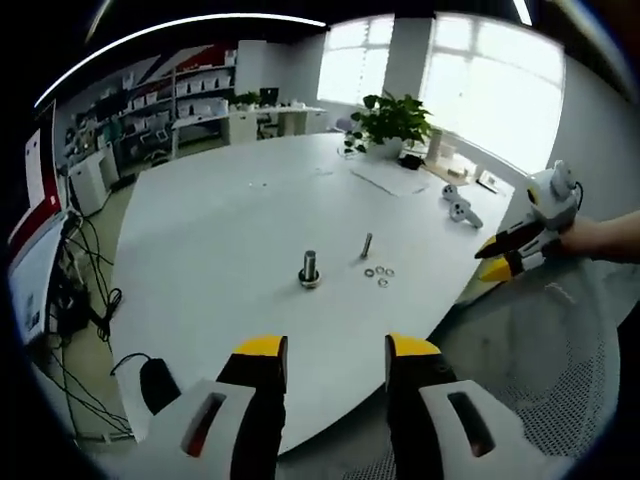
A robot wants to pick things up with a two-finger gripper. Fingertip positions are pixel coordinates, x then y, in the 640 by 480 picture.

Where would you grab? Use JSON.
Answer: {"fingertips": [[295, 266], [324, 270]]}

